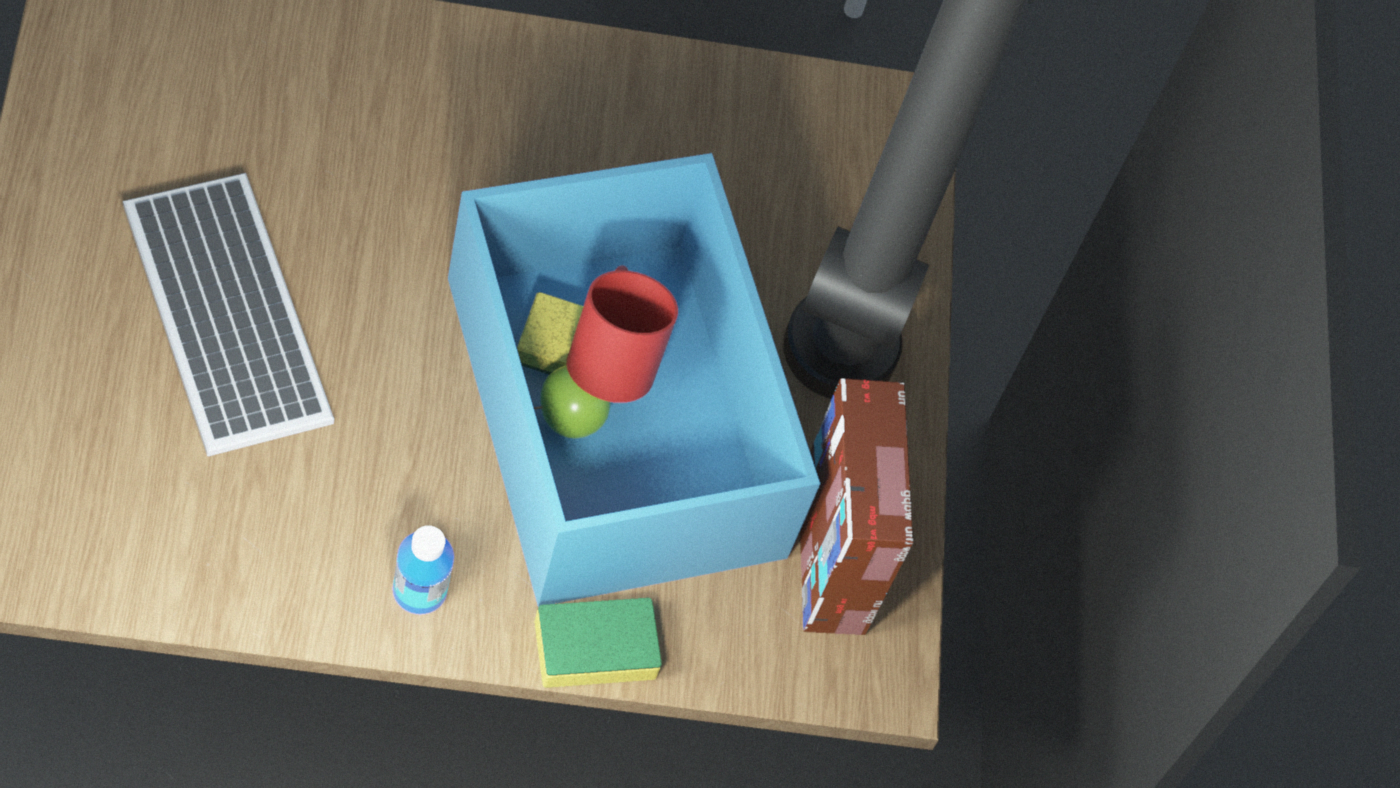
Query: So how far away from us is the keyboard at column 227, row 314 in this picture? Answer in feet. Reply in plain English.
Result: Looking through the camera, the keyboard at column 227, row 314 is about 9.7 feet away.
Query: So how far away from us is the sponge at column 597, row 642 in this picture? Answer in feet. Reply in plain English.
Result: Looking through the camera, the sponge at column 597, row 642 is about 9.3 feet away.
Query: So how far away from us is the box at column 856, row 508 in this picture? Answer in feet. Reply in plain English.
Result: Looking through the camera, the box at column 856, row 508 is about 9.0 feet away.
Query: So how far away from us is the bottle at column 423, row 571 in this picture? Answer in feet. Reply in plain English.
Result: Looking through the camera, the bottle at column 423, row 571 is about 9.1 feet away.
Query: So how far away from us is the surface at column 956, row 492 in this picture? Answer in feet. Reply in plain English.
Result: Looking through the camera, the surface at column 956, row 492 is about 12.8 feet away.
